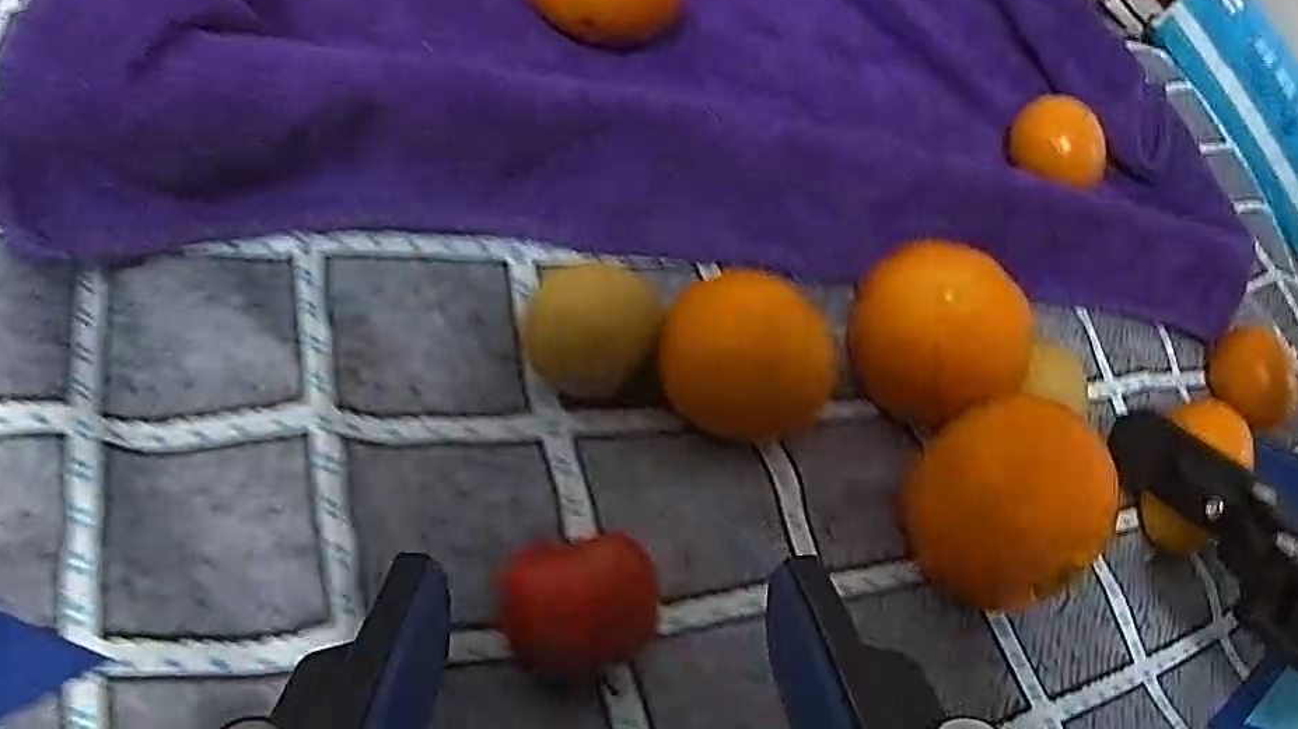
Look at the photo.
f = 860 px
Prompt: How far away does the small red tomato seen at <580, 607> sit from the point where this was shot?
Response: The camera is 0.117 m from the small red tomato seen at <580, 607>.

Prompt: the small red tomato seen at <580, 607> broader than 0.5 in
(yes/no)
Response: Yes.

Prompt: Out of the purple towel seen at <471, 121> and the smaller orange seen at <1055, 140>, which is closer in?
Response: That would be the purple towel.

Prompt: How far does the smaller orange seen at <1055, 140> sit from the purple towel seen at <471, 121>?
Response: About 0.184 m, straight-line.

